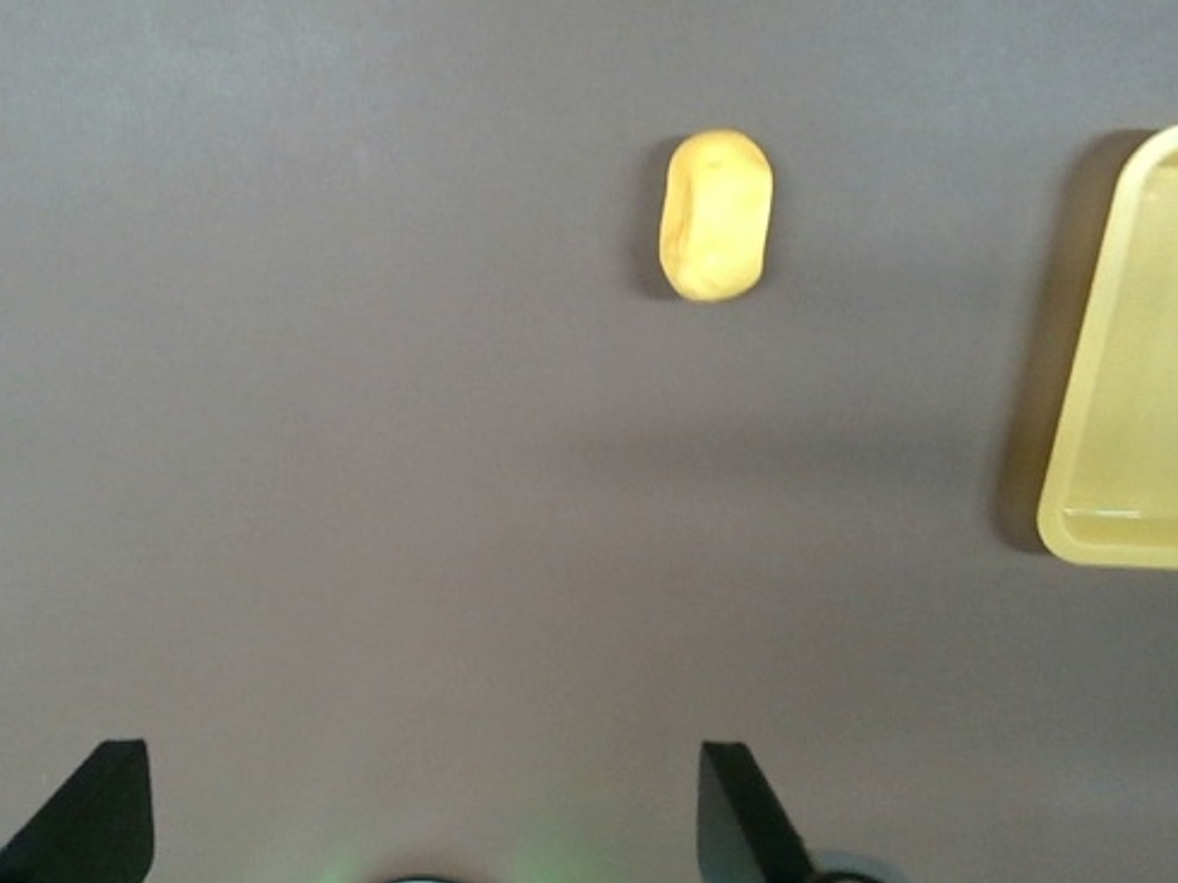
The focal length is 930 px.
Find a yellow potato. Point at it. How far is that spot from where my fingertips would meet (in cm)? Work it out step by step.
Where the fingertips would meet: at (426, 803), depth ≈ 16.4 cm
Yellow potato: at (720, 188), depth ≈ 48.9 cm
Forward = object depth - fingertip depth = 48.9 - 16.4 = 32.5 cm
Right of the fingertips ≈ 13.5 cm
Down from the fingertips ≈ -20.1 cm
Straight-line distance = √(forward² + right² + down²) = √(32.5² + 13.5² + (-20.1)²) = 40.5 cm
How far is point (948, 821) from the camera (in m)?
0.65
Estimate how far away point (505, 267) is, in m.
0.55
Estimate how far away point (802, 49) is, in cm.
51.5
